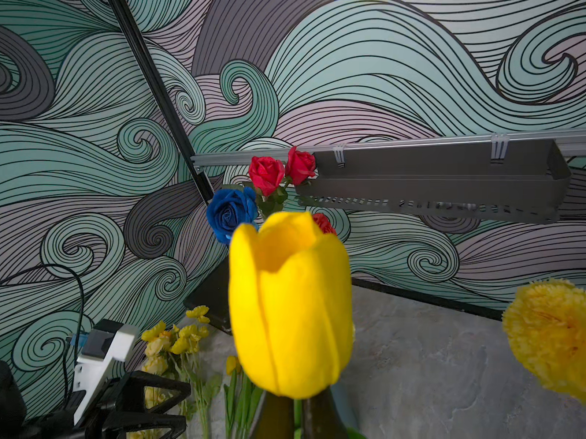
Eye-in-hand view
**Would you say the spot at (101, 93) or the spot at (189, 160) is farther from the camera?
(A) the spot at (101, 93)
(B) the spot at (189, 160)**
(B)

**Please report the distance between the lens and the spot at (359, 341).
(A) 2.886 m
(B) 0.602 m
(C) 1.711 m
(D) 1.015 m**
(B)

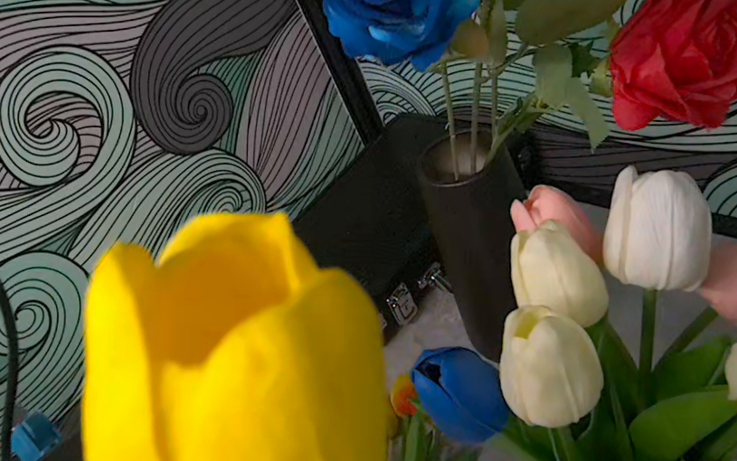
**Would you say the spot at (157, 183) or the spot at (479, 215) is farther from the camera?
(A) the spot at (479, 215)
(B) the spot at (157, 183)**
(B)

**Please report the distance between the lens and the spot at (95, 195).
(A) 1.007 m
(B) 1.505 m
(C) 0.451 m
(D) 0.674 m**
(D)

